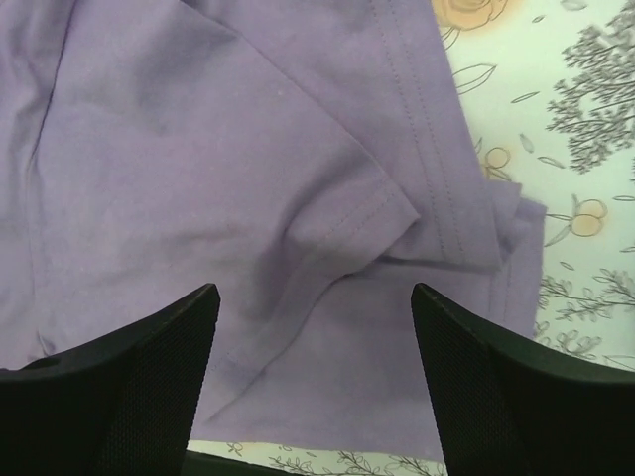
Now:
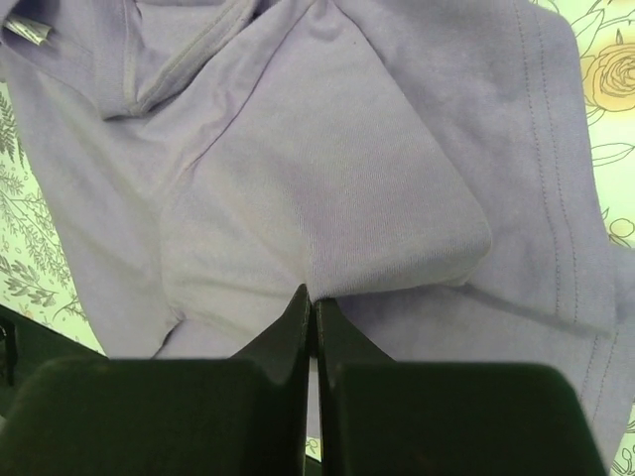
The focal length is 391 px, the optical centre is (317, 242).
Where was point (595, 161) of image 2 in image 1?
[460, 88]
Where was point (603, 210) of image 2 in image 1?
[476, 142]
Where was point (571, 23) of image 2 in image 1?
out of view
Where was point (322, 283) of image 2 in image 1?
moved
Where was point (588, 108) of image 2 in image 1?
[442, 29]
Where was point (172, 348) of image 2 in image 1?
hidden
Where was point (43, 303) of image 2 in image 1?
out of view
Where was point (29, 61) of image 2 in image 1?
out of view
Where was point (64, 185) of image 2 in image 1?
out of view
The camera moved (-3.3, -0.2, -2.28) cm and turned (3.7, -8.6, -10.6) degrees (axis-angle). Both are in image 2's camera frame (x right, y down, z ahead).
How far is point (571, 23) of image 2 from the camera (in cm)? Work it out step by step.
Same point in image 1: out of view, so can't triangulate
Depth by eye ~ 15.8 cm
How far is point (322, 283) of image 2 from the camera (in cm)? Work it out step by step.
Same point in image 1: it moved, so can't triangulate
Depth by eye ~ 14.5 cm
